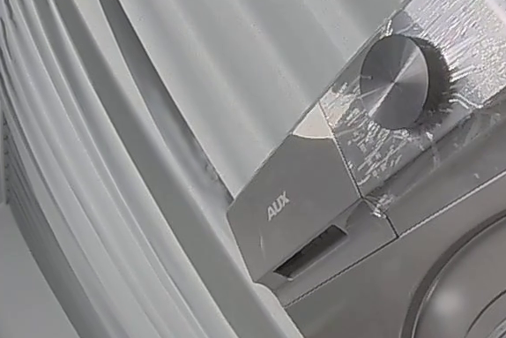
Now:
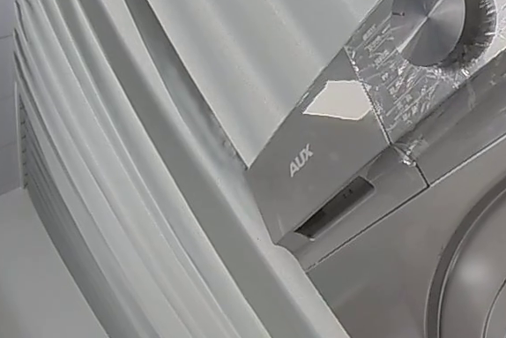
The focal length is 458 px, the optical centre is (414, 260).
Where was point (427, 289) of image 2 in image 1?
[399, 328]
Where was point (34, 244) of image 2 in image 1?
[18, 263]
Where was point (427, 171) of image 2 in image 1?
[397, 223]
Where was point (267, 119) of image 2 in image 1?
[253, 153]
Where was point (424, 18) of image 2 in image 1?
[390, 85]
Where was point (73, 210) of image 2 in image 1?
[57, 230]
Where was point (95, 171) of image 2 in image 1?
[79, 193]
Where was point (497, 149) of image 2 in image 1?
[462, 206]
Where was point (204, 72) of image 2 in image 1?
[187, 98]
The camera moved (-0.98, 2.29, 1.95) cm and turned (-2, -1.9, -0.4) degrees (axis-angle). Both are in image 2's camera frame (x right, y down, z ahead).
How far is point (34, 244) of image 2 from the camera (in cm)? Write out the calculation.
Match in image 1: (18, 263)
Lens distortion: too large to triangulate
Depth by eye ≈ 335.3 cm
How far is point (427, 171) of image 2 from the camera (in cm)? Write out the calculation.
Match in image 1: (397, 223)
Lens distortion: small
With the camera's turn undone = (397, 223) rotated by (2, 1.9, 0.4) degrees = (412, 207)
Parallax in y = 207 - 171 = 36 px
Pixels from centre = 207 - 260 = -53 px
Depth = (focal length × move down - pixels from centre × move ahead) / parallax = (458 × 2.29 - (-53) × 1.95) / 36 = (1048.82 - (-103.35)) / 36 = 1152.17 / 36 = 32.0 cm
